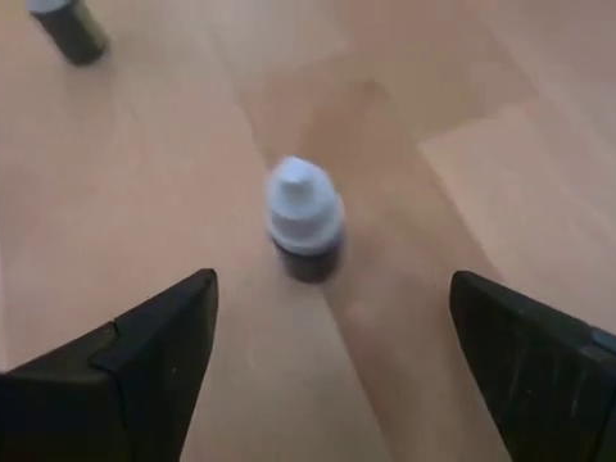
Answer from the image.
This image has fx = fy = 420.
[request] Guess how far pixel (42,26) is from the lens.
Options: 0.144m | 0.097m
[reply] 0.144m
[request] If you measured from the camera, would pixel (498,322) or pixel (334,266) be closer?
Options: pixel (334,266) | pixel (498,322)
[reply] pixel (498,322)
[request] Pixel (326,318) — depth?
Options: 0.211m | 0.717m | 0.389m | 0.115m
[reply] 0.115m
